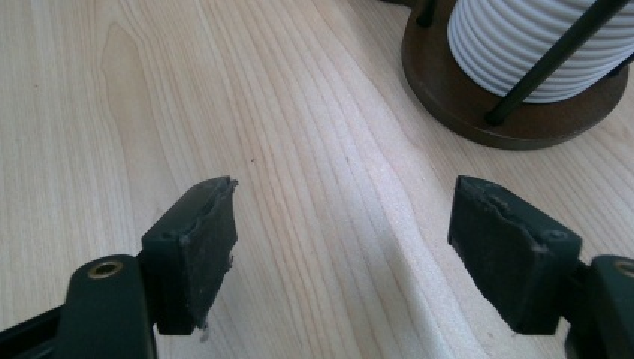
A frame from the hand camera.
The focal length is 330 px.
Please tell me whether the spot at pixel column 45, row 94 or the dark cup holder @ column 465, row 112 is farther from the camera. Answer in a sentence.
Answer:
Of the spot at pixel column 45, row 94 and the dark cup holder @ column 465, row 112, the camera is farther from the spot at pixel column 45, row 94.
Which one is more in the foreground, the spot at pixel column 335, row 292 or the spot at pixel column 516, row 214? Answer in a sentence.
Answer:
Checking the spot at pixel column 335, row 292 against the spot at pixel column 516, row 214, the one with less depth is the spot at pixel column 516, row 214.
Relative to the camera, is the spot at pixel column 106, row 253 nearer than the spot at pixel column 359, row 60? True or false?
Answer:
true
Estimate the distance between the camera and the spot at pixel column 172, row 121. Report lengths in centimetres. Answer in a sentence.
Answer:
The estimated depth of the spot at pixel column 172, row 121 from the camera is 17.1 centimeters.
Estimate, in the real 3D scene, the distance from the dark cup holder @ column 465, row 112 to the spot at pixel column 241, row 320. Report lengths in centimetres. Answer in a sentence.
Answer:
Measured point to point, the dark cup holder @ column 465, row 112 and the spot at pixel column 241, row 320 are 13.7 centimeters apart.
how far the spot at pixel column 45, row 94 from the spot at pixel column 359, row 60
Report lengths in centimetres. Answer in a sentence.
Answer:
Going straight from the spot at pixel column 45, row 94 to the spot at pixel column 359, row 60 covers 17.7 centimeters.
